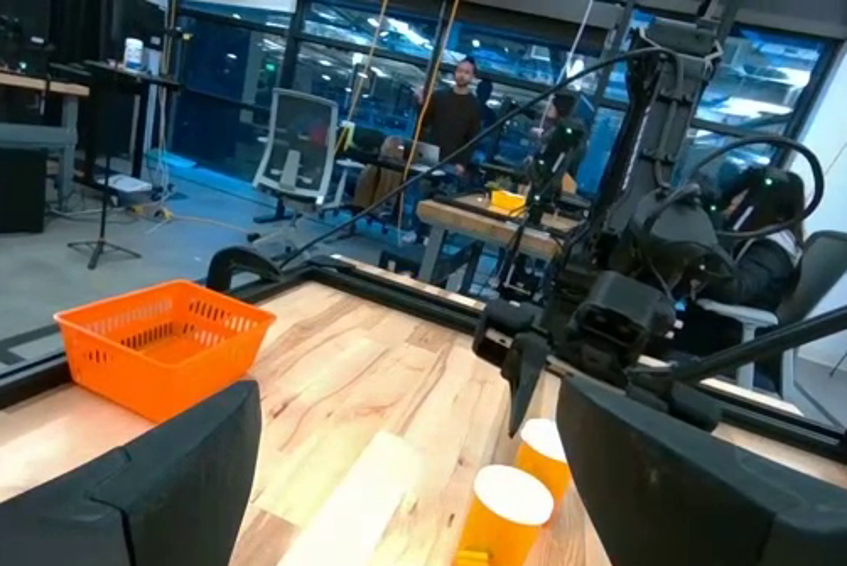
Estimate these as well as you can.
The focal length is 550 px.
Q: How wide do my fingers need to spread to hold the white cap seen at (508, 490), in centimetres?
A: About 4.5 cm, judging by the image.
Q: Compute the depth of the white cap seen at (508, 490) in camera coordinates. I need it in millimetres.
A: Roughly 315 mm.
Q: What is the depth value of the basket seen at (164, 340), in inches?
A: It's about 20.0 in away.
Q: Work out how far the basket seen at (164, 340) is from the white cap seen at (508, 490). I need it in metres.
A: The distance is about 0.340 m.
